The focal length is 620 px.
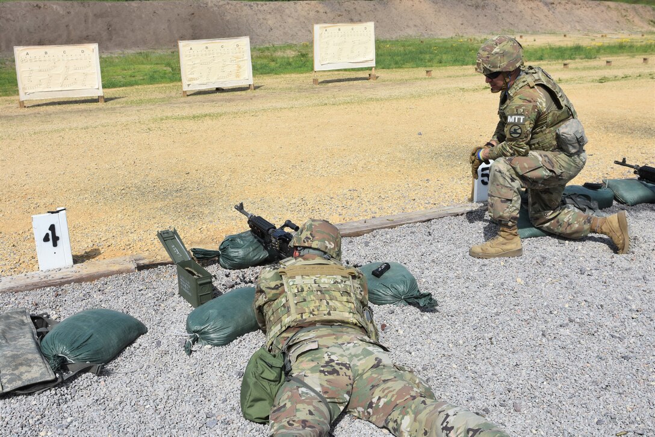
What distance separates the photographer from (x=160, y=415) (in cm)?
355

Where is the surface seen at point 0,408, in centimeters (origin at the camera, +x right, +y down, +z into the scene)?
(-188, 109, 354)

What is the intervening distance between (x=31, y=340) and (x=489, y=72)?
4.23 meters

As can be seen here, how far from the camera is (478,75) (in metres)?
18.0

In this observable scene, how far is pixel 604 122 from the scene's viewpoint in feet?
37.1

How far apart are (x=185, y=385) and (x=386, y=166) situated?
18.4 ft

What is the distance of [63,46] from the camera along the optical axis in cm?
1622

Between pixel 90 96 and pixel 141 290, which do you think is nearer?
pixel 141 290

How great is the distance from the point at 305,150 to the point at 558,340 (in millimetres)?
6279

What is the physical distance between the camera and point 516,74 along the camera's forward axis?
5562 mm

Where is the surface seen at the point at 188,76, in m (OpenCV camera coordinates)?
(-3.70, -3.77, 16.42)

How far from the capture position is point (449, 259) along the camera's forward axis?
5613mm

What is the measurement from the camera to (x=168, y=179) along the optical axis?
8398mm

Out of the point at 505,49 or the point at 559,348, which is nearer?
the point at 559,348

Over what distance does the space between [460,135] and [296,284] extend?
750 centimetres

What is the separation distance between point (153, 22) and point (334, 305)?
36.8m

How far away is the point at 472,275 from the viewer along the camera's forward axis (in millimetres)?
5281

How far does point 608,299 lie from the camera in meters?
4.77

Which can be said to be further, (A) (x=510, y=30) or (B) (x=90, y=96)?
(A) (x=510, y=30)

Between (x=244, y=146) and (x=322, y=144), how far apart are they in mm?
1305

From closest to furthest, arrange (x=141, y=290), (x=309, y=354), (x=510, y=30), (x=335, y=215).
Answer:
(x=309, y=354), (x=141, y=290), (x=335, y=215), (x=510, y=30)

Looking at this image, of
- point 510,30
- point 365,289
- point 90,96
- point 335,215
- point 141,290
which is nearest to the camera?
point 365,289

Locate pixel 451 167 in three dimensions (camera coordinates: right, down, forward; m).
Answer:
(1.74, -0.72, 8.69)
